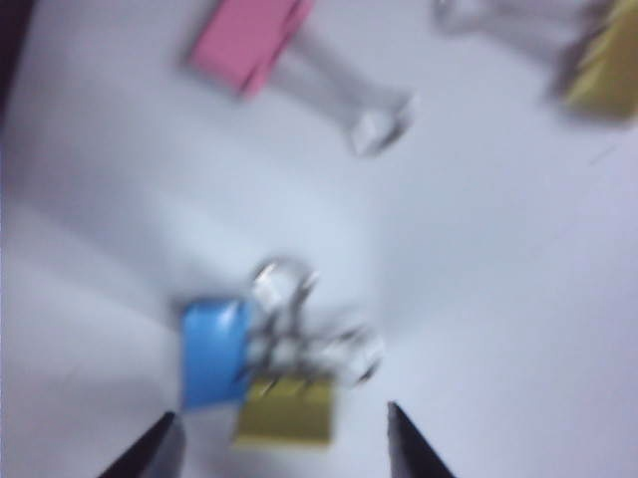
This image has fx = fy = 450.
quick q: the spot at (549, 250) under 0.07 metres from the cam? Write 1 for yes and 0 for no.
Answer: 0
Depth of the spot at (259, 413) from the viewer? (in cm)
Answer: I'd say 11.6 centimetres.
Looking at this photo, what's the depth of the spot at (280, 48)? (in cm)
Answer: Somewhere near 10.0 centimetres.
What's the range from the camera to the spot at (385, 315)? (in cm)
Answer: It's about 11.6 centimetres away.
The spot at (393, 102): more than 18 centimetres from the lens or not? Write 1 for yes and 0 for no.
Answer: 0
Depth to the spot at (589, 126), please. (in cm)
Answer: I'd say 10.2 centimetres.
